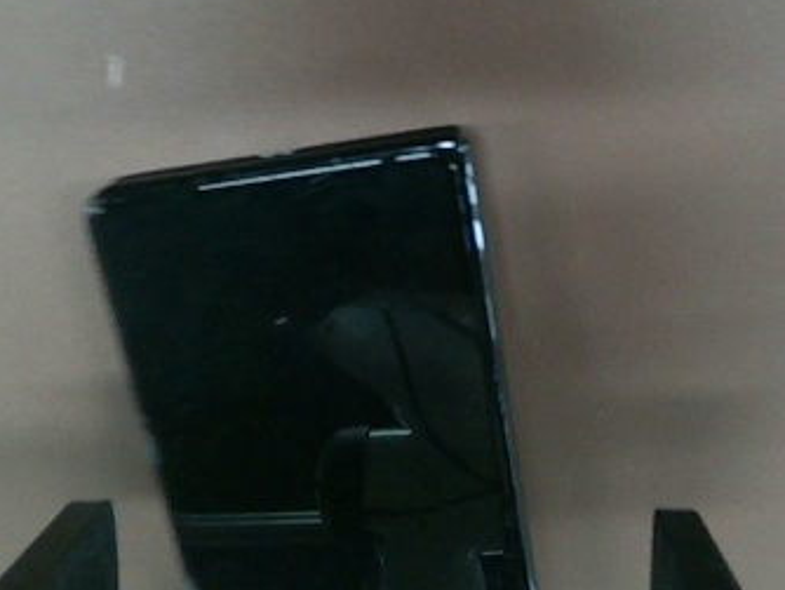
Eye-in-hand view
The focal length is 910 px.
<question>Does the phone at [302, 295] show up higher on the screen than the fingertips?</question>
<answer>yes</answer>
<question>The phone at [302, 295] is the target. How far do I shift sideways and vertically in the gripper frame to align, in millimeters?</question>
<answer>17 mm to the left, then 40 mm up</answer>
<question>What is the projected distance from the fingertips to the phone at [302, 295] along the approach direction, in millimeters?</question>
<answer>13 mm</answer>
